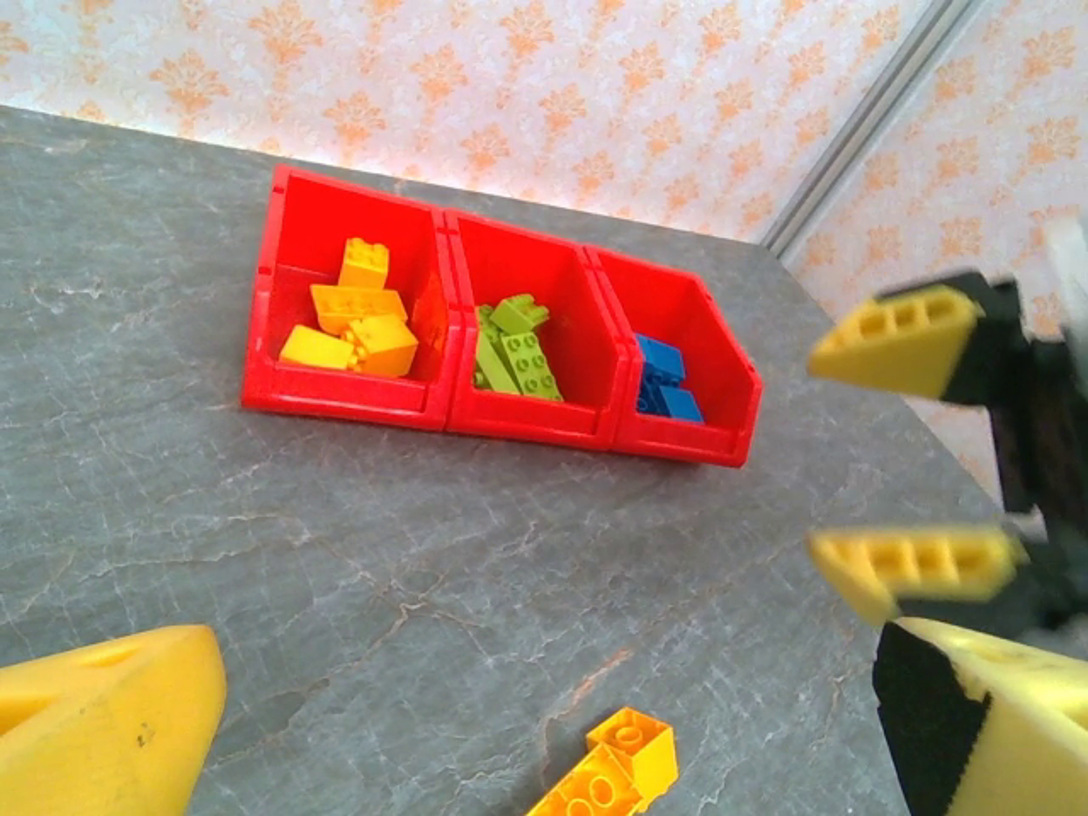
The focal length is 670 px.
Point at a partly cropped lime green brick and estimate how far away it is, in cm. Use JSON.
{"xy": [519, 313], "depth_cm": 50.8}
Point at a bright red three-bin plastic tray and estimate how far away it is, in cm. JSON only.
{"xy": [454, 262], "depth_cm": 45.7}
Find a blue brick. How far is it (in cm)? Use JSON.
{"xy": [682, 407], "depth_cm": 52.6}
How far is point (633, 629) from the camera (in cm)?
40.6
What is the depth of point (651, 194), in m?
0.85
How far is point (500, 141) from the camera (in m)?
0.72
